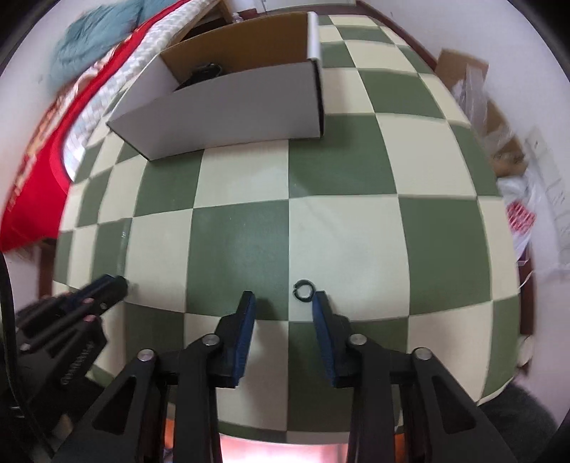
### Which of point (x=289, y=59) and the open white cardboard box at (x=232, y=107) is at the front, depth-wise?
The open white cardboard box at (x=232, y=107) is closer.

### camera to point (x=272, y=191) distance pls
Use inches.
Roughly 6.1 inches.

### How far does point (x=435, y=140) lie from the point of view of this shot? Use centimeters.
Approximately 13.9 centimeters.

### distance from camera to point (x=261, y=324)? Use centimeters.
It's roughly 13.3 centimeters from the lens.

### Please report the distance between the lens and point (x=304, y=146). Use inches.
Looks like 6.3 inches.

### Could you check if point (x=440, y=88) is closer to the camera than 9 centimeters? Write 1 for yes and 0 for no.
0

